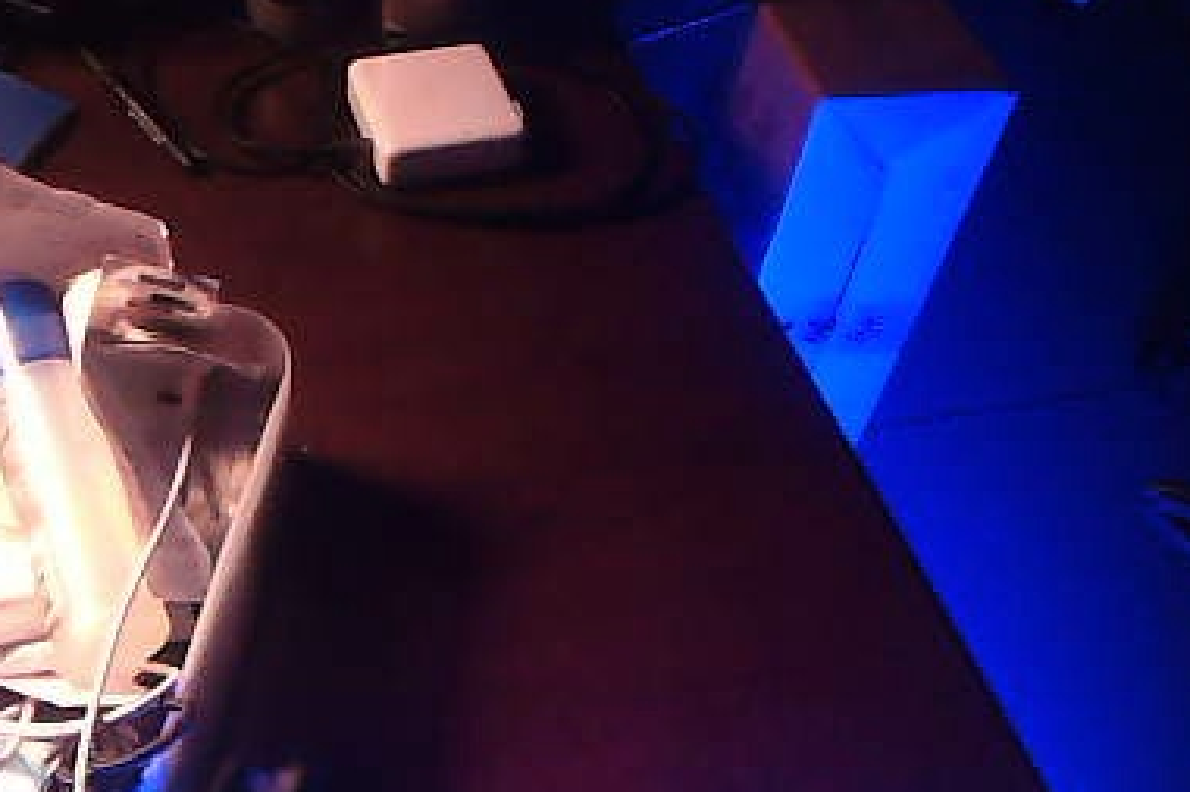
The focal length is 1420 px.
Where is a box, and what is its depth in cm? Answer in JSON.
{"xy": [865, 108], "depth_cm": 77.6}
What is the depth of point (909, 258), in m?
0.860
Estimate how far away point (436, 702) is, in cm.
53.5
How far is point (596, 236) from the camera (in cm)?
72.1
